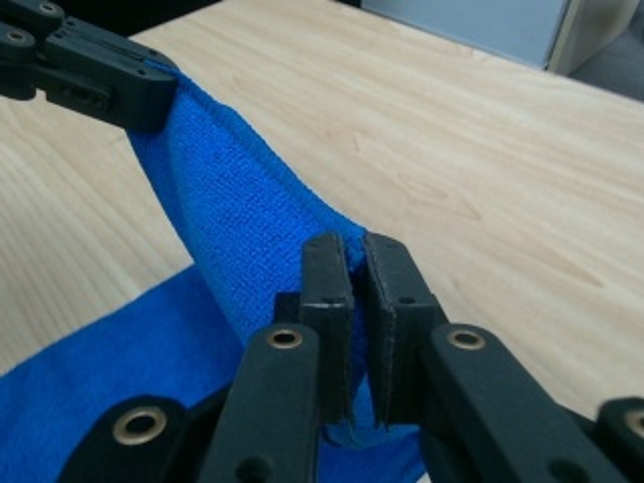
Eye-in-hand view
Query: Checking: how far is the blue cloth at pixel x=240, y=220 from my camera right now, in meters?
Result: 0.118m
Query: Distance, the blue cloth at pixel x=240, y=220 to the surface at x=329, y=341, in meters?
Result: 0.054m
Query: Depth to the surface at x=29, y=77, please. Give it in meters.
Result: 0.135m
Query: Under 0.2m from the camera, the surface at x=500, y=208?
Result: No
Query: Need to know if the surface at x=634, y=375 is further from the camera than the surface at x=443, y=155.
Result: No
Query: What's the range from the camera to the surface at x=339, y=115, in meters?
Result: 0.344m
